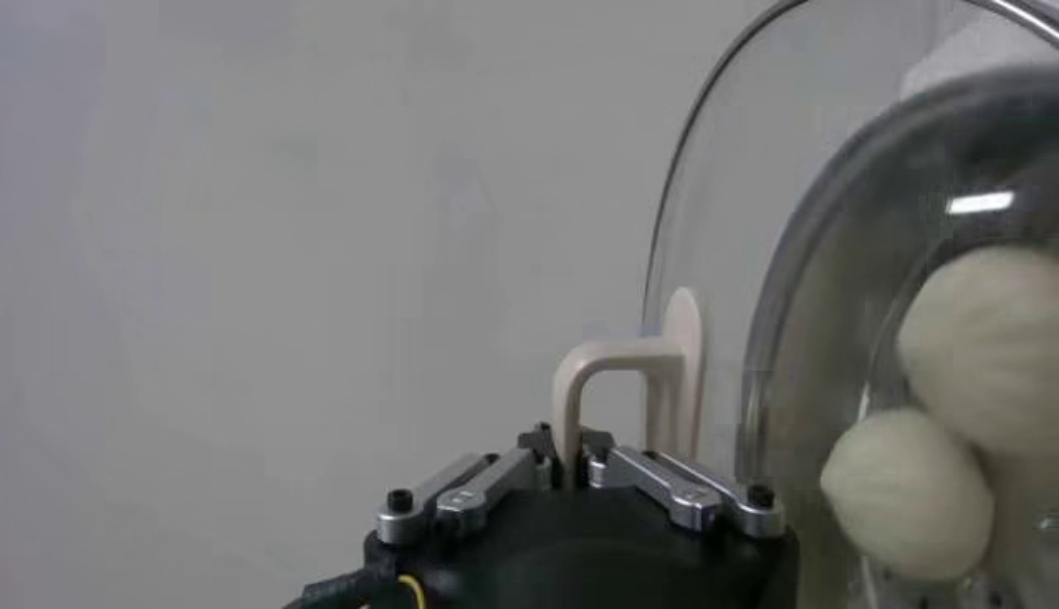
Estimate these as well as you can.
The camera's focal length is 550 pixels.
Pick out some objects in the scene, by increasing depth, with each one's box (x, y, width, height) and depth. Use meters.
white round bun: [897, 247, 162, 208]; 0.191 m
white round bun: [821, 409, 173, 172]; 0.234 m

